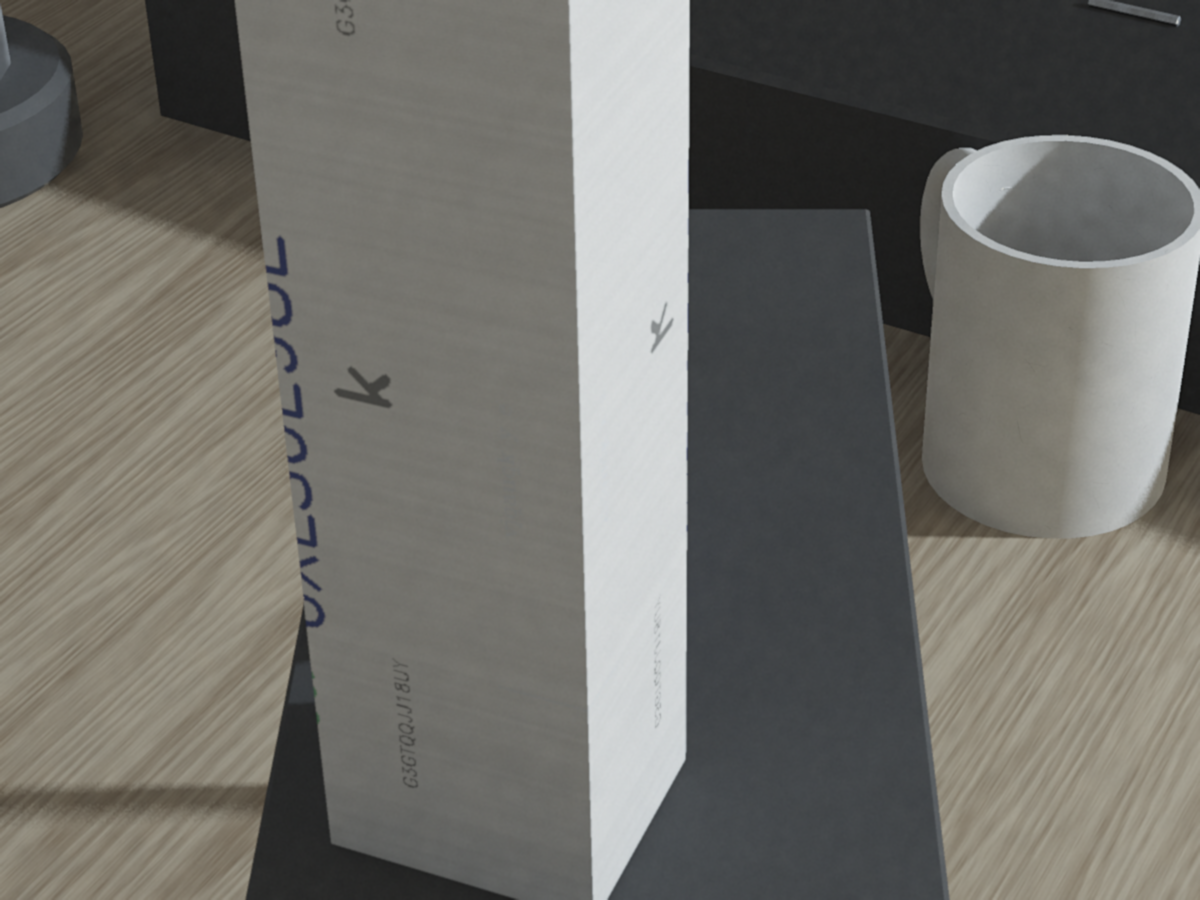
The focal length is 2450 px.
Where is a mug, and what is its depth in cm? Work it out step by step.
Location: (1056, 336)
Endpoints: (1060, 136), (1060, 537)
Span in pixels = 537 - 136 = 401 px
Actual span ≈ 11.4 cm
Depth = focal length · actual span / span in pixels = 2450 · 11.4 / 401 = 69.7 cm
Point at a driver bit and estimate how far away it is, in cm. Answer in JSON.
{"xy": [1135, 12], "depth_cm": 95.4}
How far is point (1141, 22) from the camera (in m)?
0.952
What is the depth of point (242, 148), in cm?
89.0
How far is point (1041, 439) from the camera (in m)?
0.679
